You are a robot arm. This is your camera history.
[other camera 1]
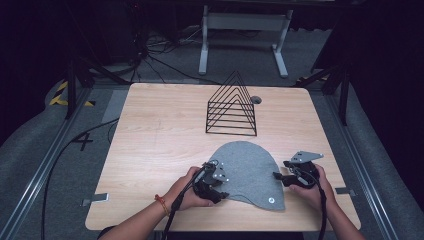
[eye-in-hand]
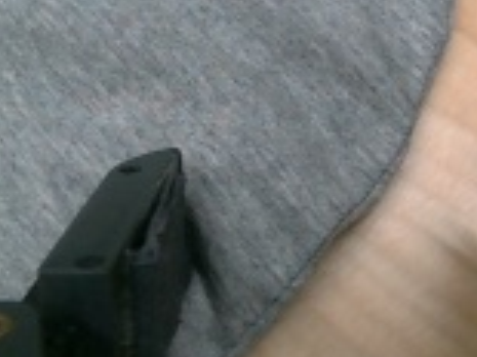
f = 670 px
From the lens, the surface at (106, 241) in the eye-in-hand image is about 73 mm away.
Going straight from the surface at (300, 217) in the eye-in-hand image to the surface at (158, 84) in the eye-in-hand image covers 34 mm.
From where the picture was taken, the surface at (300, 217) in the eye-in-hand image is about 106 mm away.
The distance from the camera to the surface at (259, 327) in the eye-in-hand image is 101 mm.
